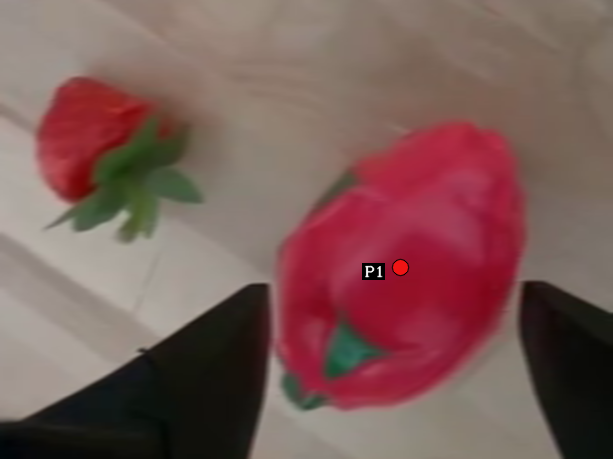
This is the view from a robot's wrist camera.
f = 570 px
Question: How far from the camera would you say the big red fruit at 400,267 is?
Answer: About 10.0 cm.

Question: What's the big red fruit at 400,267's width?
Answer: About 4.7 cm.

